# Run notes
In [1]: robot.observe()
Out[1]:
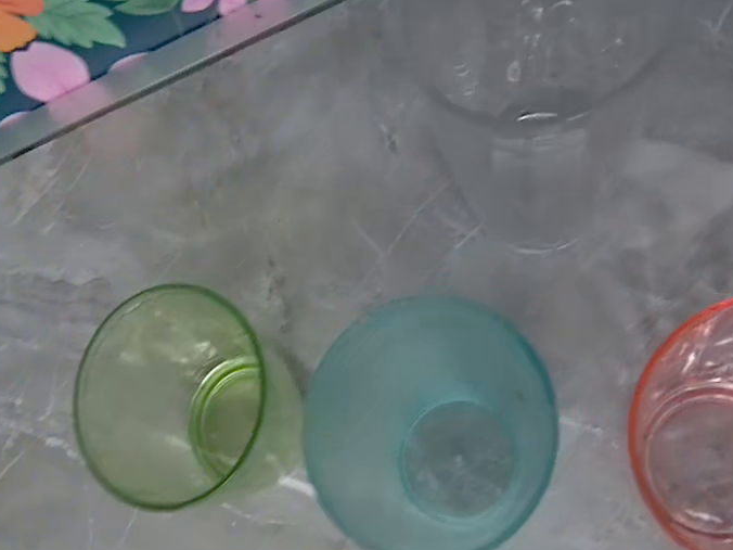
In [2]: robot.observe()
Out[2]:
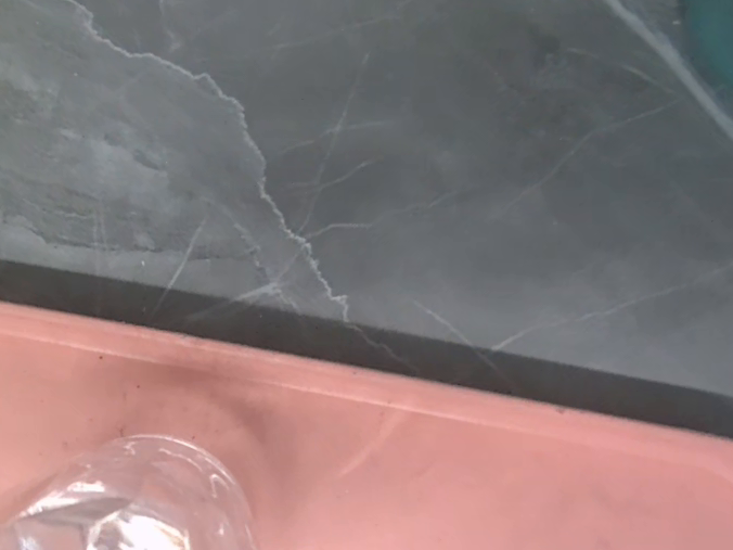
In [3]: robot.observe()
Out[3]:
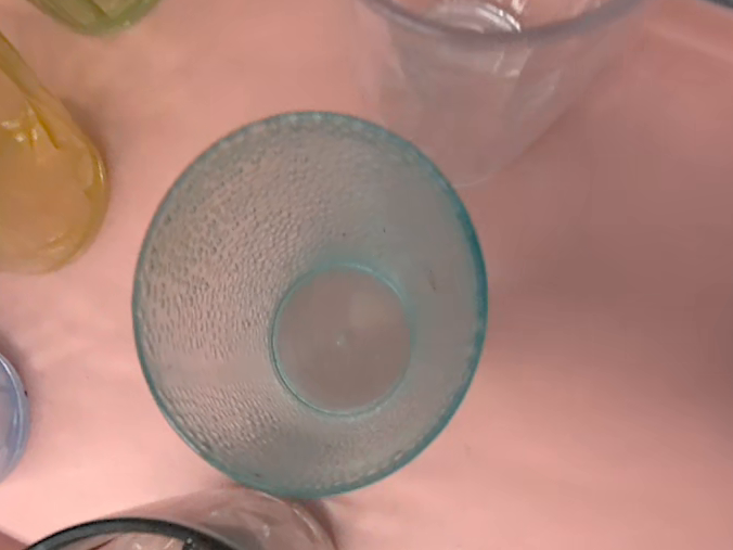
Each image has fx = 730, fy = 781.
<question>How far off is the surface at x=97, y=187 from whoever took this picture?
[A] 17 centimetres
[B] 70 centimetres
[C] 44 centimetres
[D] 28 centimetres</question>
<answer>D</answer>
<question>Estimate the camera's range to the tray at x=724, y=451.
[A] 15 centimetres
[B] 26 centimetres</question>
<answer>B</answer>
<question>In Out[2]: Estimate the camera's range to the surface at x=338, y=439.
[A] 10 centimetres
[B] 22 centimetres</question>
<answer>B</answer>
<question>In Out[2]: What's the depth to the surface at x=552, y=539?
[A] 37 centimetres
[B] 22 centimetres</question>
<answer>B</answer>
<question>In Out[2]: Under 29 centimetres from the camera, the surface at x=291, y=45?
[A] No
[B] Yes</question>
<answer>B</answer>
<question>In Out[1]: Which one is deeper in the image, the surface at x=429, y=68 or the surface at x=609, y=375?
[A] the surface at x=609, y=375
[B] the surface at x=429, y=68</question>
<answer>B</answer>
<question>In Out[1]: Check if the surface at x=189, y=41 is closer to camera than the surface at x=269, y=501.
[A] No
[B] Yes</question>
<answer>A</answer>
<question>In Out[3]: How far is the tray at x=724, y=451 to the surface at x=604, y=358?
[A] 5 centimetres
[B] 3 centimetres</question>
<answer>A</answer>
